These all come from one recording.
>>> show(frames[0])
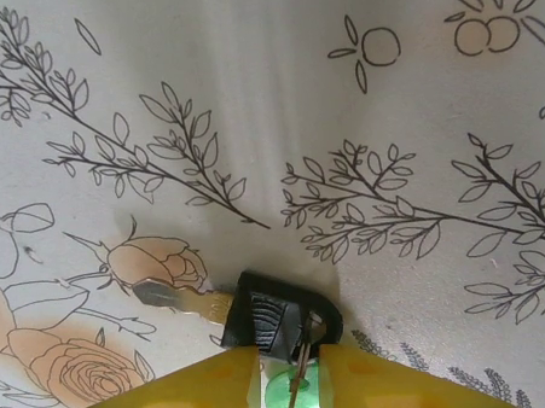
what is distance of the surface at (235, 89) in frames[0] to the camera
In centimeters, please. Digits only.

7.3

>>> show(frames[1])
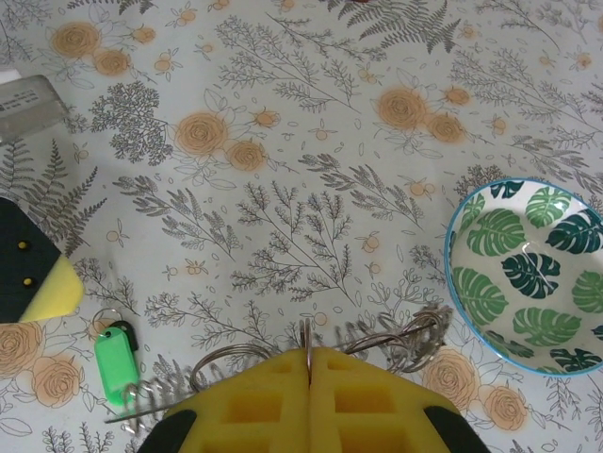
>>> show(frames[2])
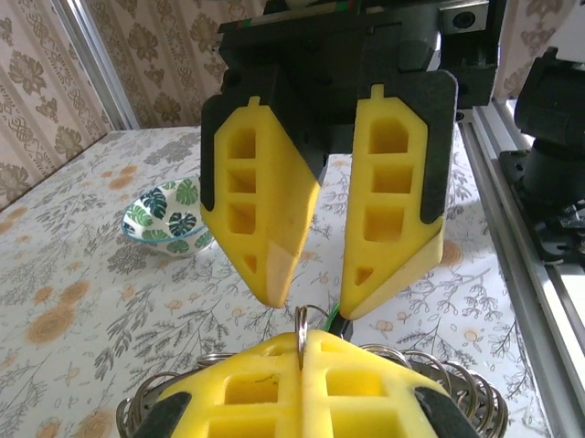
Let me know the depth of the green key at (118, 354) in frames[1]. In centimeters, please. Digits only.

23.2

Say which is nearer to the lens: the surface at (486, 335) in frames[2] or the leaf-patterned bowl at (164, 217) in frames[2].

surface at (486, 335) in frames[2]

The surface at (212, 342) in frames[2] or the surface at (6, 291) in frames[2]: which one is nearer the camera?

surface at (212, 342) in frames[2]

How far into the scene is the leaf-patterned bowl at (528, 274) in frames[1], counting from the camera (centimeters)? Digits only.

26.9

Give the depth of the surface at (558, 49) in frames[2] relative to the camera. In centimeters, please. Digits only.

30.1

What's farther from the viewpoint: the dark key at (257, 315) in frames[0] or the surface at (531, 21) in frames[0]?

dark key at (257, 315) in frames[0]

